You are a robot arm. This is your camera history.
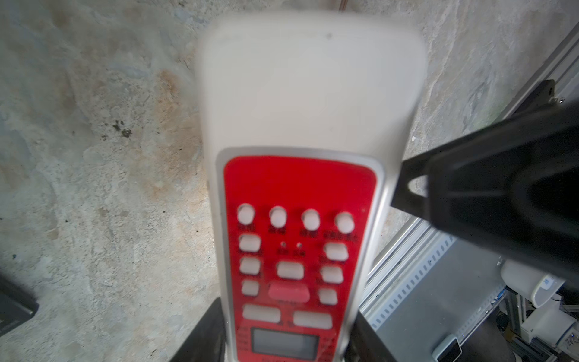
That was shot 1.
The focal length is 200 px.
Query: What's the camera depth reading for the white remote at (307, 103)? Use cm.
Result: 4.7
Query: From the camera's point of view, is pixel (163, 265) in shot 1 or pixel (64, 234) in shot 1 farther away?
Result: pixel (163, 265) in shot 1
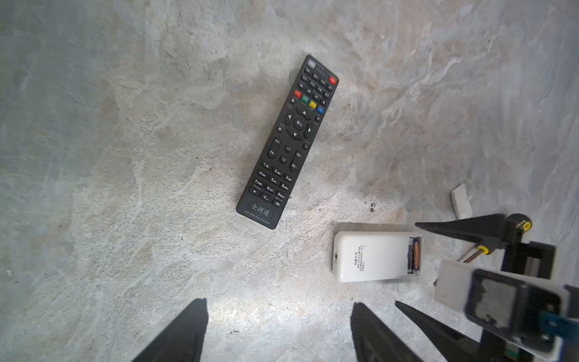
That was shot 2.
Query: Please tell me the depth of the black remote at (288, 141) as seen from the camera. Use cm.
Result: 20.9
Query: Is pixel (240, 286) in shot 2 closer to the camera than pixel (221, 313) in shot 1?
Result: No.
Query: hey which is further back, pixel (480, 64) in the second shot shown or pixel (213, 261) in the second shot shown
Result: pixel (480, 64) in the second shot shown
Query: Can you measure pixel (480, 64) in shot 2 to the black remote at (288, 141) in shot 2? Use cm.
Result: 35.6
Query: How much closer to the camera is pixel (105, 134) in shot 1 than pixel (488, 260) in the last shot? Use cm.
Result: 19.0
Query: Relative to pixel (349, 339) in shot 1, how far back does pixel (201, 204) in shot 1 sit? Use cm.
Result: 10.3
